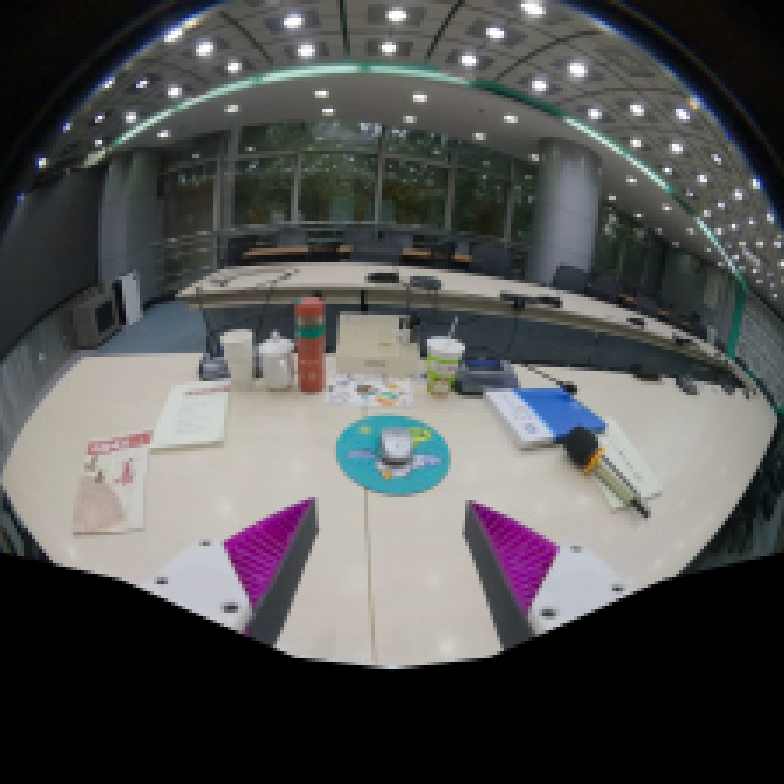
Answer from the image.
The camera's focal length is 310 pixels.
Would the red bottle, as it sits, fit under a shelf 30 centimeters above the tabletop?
yes
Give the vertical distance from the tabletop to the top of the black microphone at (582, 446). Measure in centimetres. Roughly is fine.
7
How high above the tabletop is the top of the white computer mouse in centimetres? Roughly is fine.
3
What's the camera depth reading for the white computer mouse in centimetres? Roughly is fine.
55
